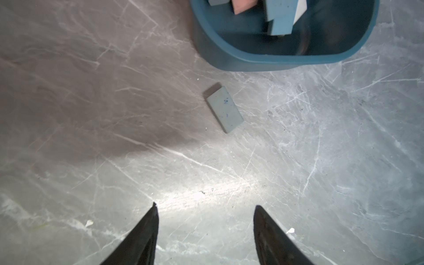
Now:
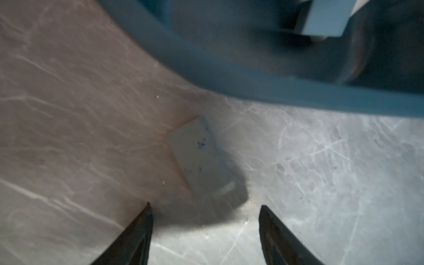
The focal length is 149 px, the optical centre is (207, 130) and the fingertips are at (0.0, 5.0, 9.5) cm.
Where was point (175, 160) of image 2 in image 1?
[212, 111]
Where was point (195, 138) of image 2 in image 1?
[222, 98]
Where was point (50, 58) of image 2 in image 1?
[140, 65]
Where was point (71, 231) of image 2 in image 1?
[159, 161]
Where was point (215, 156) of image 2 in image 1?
[234, 107]
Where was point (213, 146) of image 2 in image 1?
[232, 101]
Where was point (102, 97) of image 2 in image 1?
[168, 83]
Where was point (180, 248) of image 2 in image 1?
[219, 166]
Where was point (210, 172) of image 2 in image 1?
[232, 116]
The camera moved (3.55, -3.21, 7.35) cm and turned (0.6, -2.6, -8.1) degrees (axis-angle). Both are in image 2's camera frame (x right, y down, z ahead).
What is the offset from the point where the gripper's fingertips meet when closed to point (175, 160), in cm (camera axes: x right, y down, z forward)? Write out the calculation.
Match in image 1: (212, 111)
Lens distortion: small
Without the rotation = (212, 111) rotated by (-0.6, 2.6, 8.1) degrees = (221, 114)
Disparity in x = 221 - 175 = 46 px
Pixels from centre = 221 - 207 = 14 px
Depth = (focal length · move right - pixels from centre · move ahead) / disparity = (149 · 3.55 - 14 · 7.35) / 46 = (528.95 - 102.9) / 46 = 426.05 / 46 = 9.3 cm
Right of the camera ≈ -2.0 cm
Down from the camera ≈ 1.7 cm
From the fingertips = (right, down, depth) - fingertips = (-2.0, 1.7, 9.3) - (0.0, 5.0, 9.5) = (-2.0, -3.3, -0.2) cm
Between the fingers? no
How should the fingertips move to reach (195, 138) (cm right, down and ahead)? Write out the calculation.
Match in image 1: (222, 98)
Lens distortion: small
Without the rotation = (222, 98) rotated by (-0.6, 2.6, 8.1) degrees = (233, 102)
Disparity in x = 233 - 195 = 38 px
Pixels from centre = 233 - 207 = 26 px
Depth = (focal length · move right - pixels from centre · move ahead) / disparity = (149 · 3.55 - 26 · 7.35) / 38 = (528.95 - 191.1) / 38 = 337.85 / 38 = 8.9 cm
Right of the camera = (x - centre x) · depth / focal length = (195 - 207) · 8.9 / 149 = -0.7 cm
Down from the camera = (y - centre y) · depth / focal length = (138 - 130) · 8.9 / 149 = 0.5 cm
From the fingertips = (right, down, depth) - fingertips = (-0.7, 0.5, 8.9) - (0.0, 5.0, 9.5) = (-0.7, -4.5, -0.6) cm
Between the fingers? no
